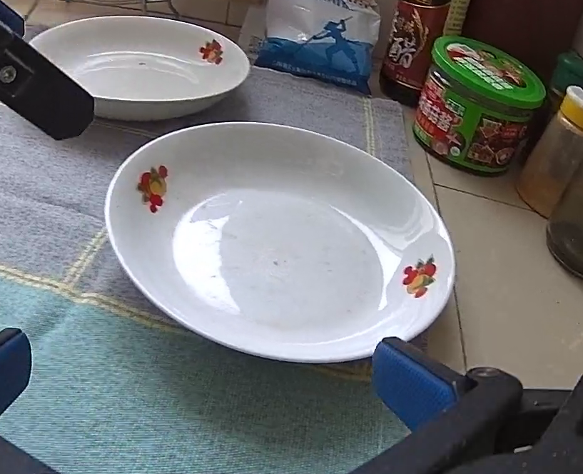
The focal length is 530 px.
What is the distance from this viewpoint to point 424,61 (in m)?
0.466

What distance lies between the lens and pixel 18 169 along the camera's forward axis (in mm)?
299

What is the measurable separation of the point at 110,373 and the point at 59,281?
0.060 metres

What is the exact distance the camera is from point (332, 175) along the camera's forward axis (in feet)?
1.081

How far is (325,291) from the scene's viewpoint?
0.890ft

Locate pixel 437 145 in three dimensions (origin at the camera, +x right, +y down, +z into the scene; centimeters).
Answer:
(12.0, -7.3, 41.9)

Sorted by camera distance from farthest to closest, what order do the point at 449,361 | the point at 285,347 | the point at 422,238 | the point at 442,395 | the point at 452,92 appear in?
the point at 452,92
the point at 422,238
the point at 449,361
the point at 285,347
the point at 442,395

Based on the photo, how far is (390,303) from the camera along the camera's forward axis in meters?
0.265

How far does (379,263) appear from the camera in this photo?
0.295 meters

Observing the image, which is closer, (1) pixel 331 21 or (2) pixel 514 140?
(2) pixel 514 140

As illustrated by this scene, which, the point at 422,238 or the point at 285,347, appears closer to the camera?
the point at 285,347

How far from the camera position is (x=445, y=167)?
41.8 centimetres

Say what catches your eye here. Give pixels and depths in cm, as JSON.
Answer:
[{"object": "checked cloth", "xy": [51, 217], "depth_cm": 27.4}]

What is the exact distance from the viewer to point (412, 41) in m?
0.459

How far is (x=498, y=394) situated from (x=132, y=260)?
182 mm

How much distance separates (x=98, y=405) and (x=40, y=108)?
0.122 meters

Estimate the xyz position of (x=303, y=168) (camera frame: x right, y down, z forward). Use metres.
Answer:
(0.008, -0.042, 0.332)

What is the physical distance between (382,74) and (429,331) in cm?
30.7
